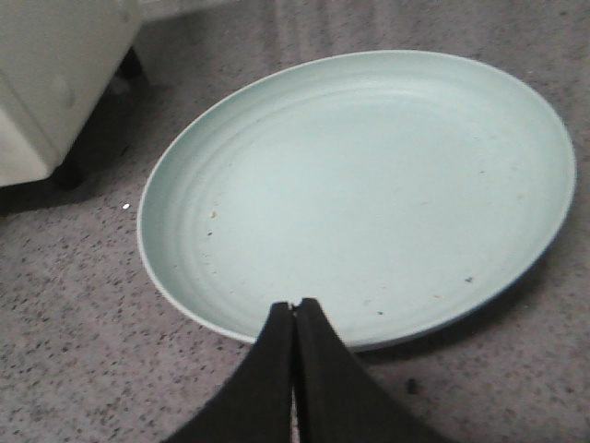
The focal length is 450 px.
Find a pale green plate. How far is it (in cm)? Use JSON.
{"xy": [369, 185], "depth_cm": 23.9}
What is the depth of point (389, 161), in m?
0.247
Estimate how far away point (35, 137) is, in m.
0.252
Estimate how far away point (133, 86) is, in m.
0.395
